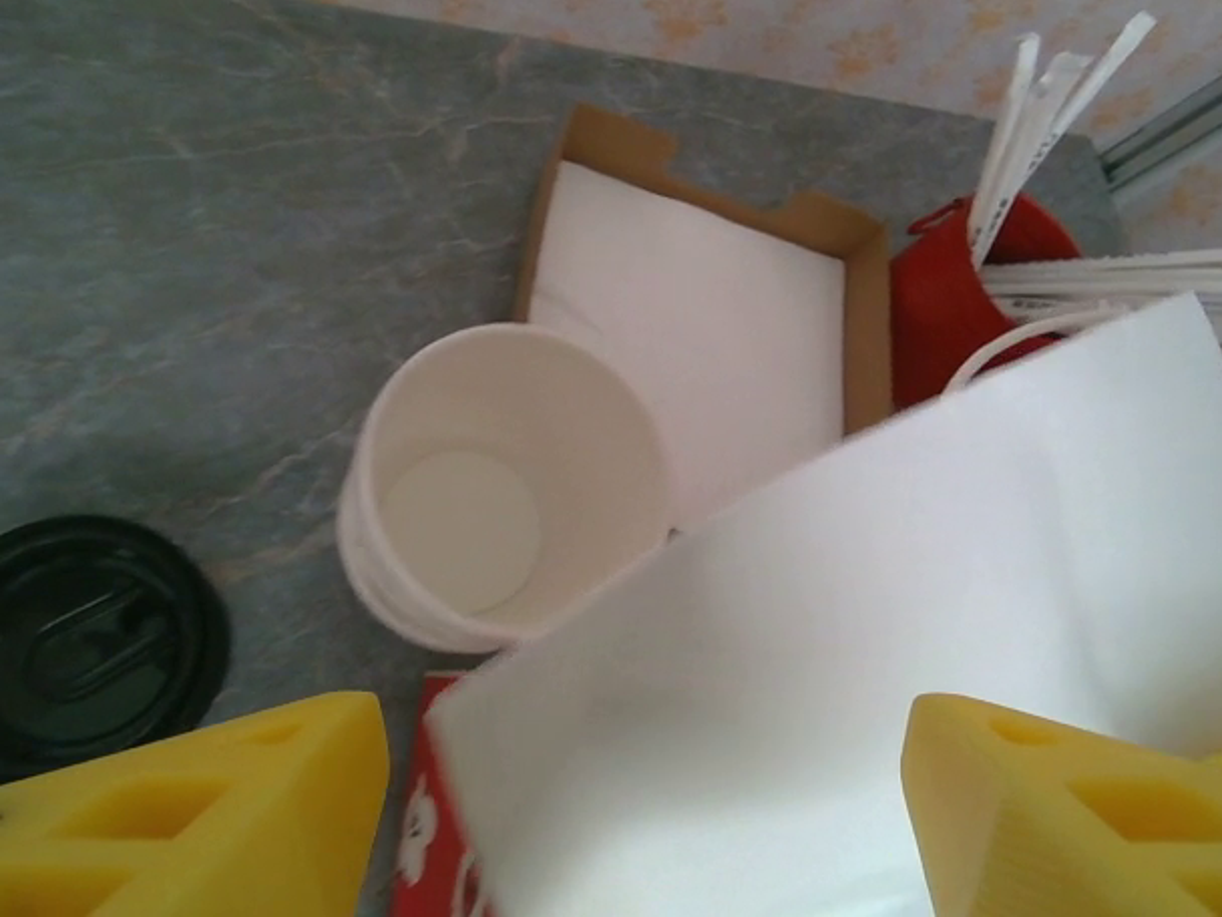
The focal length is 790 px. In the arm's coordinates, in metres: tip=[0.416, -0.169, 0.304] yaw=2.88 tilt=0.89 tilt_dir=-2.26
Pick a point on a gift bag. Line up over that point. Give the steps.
Gift bag: pixel (1052, 543)
Where the gripper would land: (351, 717)
Gap right in the image ≈ 0.099 m
Gap up in the image ≈ 0.033 m
Image right, in the arm's axes = (cos(yaw), sin(yaw)) = (cos(2.88), sin(2.88)) = (-0.966, 0.259)
Image up, in the arm's axes = (-sin(yaw), cos(yaw)) = (-0.259, -0.966)
Move = gap right × image right + gap up × image up = 0.099 × (-0.966, 0.259) + 0.033 × (-0.259, -0.966) = (-0.104, -0.006) m
New position = tip + move = (0.416, -0.169) + (-0.104, -0.006) = (0.312, -0.175) m
Distance to move = √((-0.104)² + (-0.006)²) = 0.104 m
Lined up before the move (within 0.02 m)? 0.104 ≥ 0.02, so no
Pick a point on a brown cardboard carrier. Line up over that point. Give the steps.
Brown cardboard carrier: pixel (609, 143)
Where the gripper would land: (351, 717)
Gap right in the image ≈ 0.102 m
Gap up in the image ≈ 0.300 m
Image right, in the arm's axes = (cos(yaw), sin(yaw)) = (cos(2.88), sin(2.88)) = (-0.966, 0.259)
Image up, in the arm's axes = (-sin(yaw), cos(yaw)) = (-0.259, -0.966)
Move = gap right × image right + gap up × image up = 0.102 × (-0.966, 0.259) + 0.300 × (-0.259, -0.966) = (-0.176, -0.263) m
New position = tip + move = (0.416, -0.169) + (-0.176, -0.263) = (0.240, -0.432) m
Distance to move = √((-0.176)² + (-0.263)²) = 0.316 m
Lined up before the move (within 0.02 m)? 0.316 ≥ 0.02, so no
